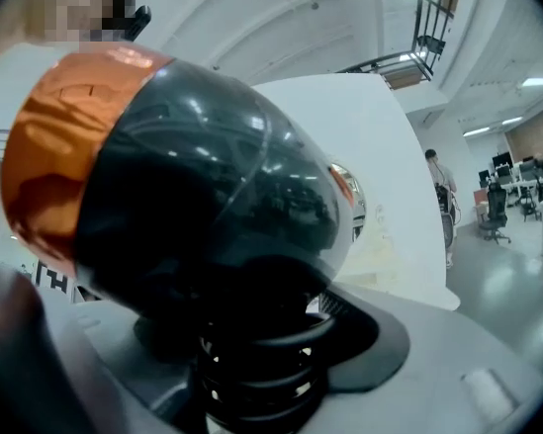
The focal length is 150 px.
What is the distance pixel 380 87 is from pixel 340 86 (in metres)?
0.28

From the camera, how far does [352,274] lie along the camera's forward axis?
75.7cm

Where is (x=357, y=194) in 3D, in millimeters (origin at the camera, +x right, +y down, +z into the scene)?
(527, -134, 836)

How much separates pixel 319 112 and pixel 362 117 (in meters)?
0.29

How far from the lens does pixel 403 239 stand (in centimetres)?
70.4

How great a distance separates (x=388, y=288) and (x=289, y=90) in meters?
1.55

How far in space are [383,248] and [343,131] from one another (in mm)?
760

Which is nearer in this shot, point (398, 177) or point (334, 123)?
point (398, 177)

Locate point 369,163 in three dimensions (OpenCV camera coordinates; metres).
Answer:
(0.591, -0.312, 0.773)

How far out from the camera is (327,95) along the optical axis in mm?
854

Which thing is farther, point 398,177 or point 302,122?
point 302,122

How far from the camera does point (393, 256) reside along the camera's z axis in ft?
2.39

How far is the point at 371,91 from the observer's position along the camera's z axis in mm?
717

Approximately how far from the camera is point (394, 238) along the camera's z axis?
728 mm

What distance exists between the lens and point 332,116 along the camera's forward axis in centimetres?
85.0

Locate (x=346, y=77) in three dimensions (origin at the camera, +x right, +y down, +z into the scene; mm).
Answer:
(575, -1025, 780)

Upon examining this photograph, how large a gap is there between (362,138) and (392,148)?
0.19 m

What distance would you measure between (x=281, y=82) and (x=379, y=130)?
0.92 m

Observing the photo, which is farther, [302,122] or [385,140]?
[302,122]

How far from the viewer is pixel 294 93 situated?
965mm

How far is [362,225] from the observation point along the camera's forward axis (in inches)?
32.90
